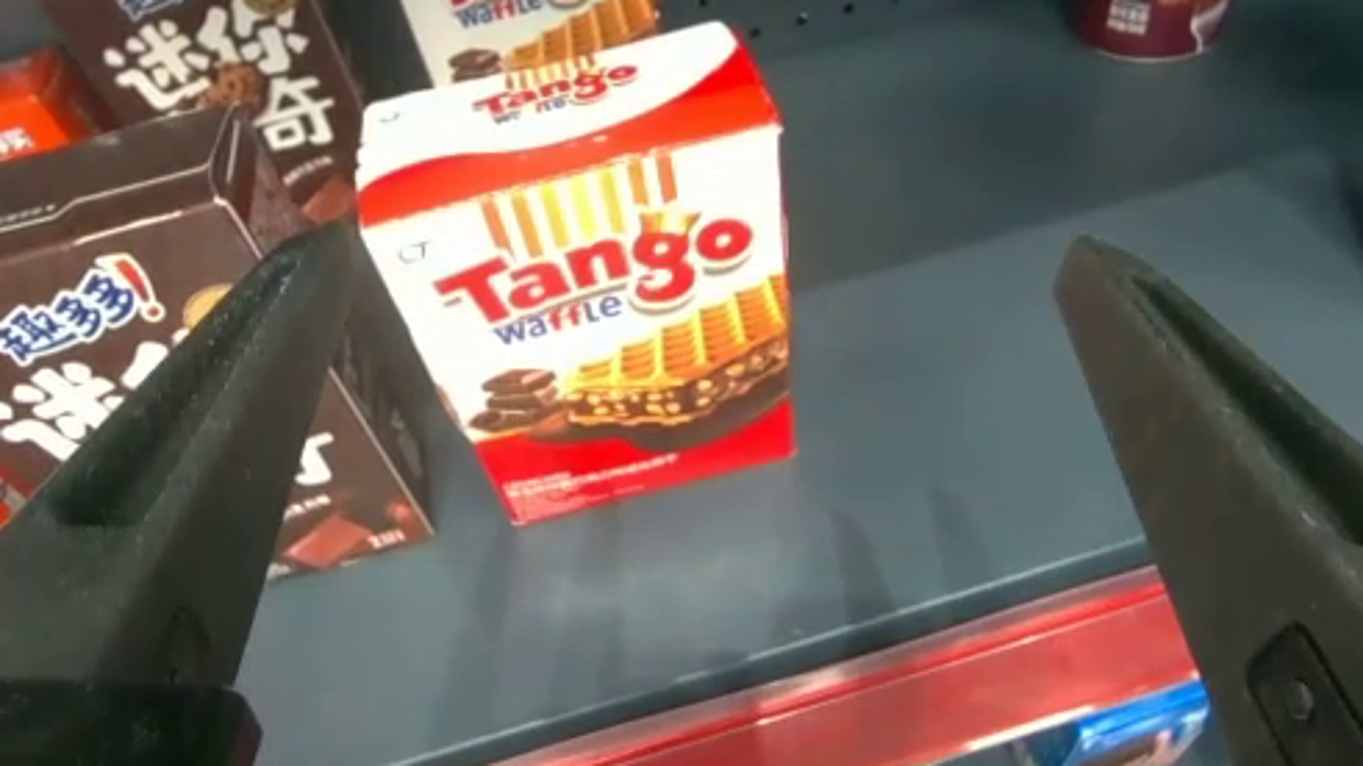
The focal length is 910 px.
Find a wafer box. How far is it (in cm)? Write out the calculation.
Pixel: (567, 201)
Edge pixels: (410, 322), (783, 233)
Apparent size = √((783 - 410)² + (322 - 233)²) = 383 px
Actual size ≈ 9.5 cm
Distance from the camera = focal length × actual size / apparent size = 910 × 9.5 / 383 = 22.6 cm
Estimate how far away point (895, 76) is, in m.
0.435
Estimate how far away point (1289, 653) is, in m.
0.078
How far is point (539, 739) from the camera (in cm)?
25.6
